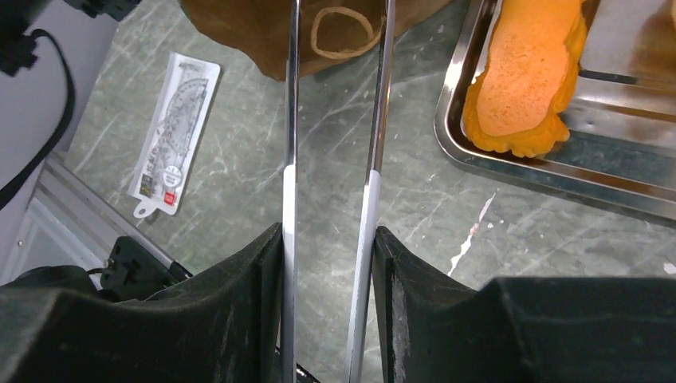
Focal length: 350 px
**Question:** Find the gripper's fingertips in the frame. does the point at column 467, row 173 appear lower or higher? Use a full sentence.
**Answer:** In the frame, the point at column 467, row 173 appears higher than the gripper's fingertips.

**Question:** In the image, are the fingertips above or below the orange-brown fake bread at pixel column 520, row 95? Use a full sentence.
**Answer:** The fingertips appear below the orange-brown fake bread at pixel column 520, row 95 in the image.

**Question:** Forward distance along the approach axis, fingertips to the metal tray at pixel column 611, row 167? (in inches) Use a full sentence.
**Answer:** Projected onto the approach axis, the distance from the fingertips to the metal tray at pixel column 611, row 167 comes to 3.3 in.

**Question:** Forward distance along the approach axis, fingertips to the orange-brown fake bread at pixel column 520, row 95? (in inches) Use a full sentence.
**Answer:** Projected onto the approach axis, the distance from the fingertips to the orange-brown fake bread at pixel column 520, row 95 comes to 4.7 in.

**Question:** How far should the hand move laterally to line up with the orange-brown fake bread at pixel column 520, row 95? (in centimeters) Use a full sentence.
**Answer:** Compared with the fingertips, the orange-brown fake bread at pixel column 520, row 95 sits off to the side by 12.5 cm right.

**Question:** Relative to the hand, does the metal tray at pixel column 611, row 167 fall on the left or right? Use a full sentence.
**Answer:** To center on the metal tray at pixel column 611, row 167, the arm must translate right.

